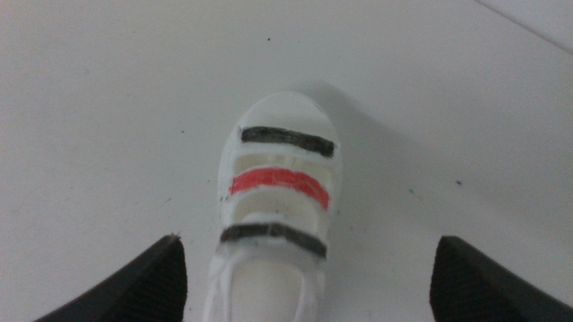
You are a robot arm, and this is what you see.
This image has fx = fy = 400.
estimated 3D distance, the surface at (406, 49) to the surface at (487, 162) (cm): 7.4
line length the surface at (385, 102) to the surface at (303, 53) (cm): 5.1
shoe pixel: (273, 215)
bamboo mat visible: NO
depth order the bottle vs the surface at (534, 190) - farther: not in the image
